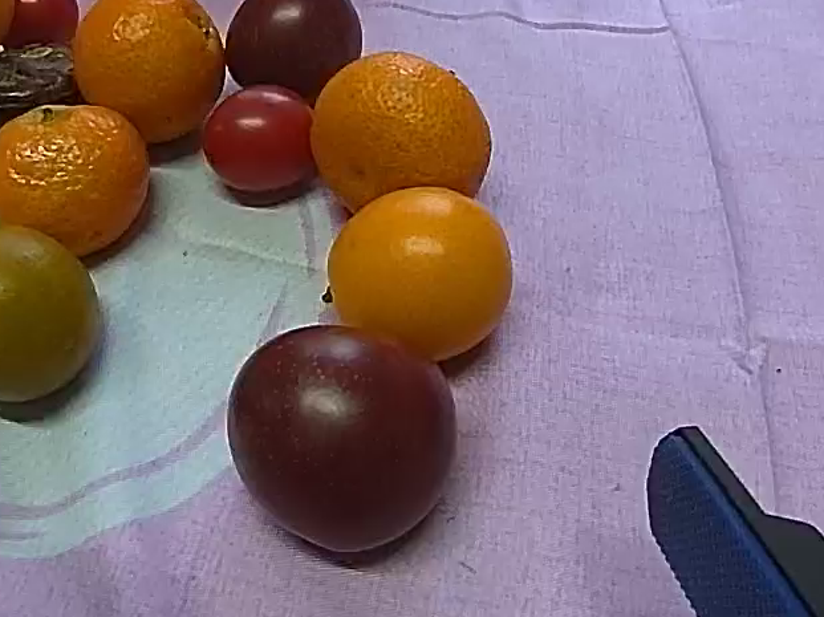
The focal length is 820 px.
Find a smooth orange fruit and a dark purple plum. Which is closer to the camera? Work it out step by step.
Smooth orange fruit: at (421, 275), depth ~ 16.1 cm
Dark purple plum: at (341, 437), depth ~ 13.1 cm
Comparison: 13.1 < 16.1
Closer: dark purple plum
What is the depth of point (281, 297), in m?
0.19
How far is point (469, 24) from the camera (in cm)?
27.6
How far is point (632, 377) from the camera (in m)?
0.17
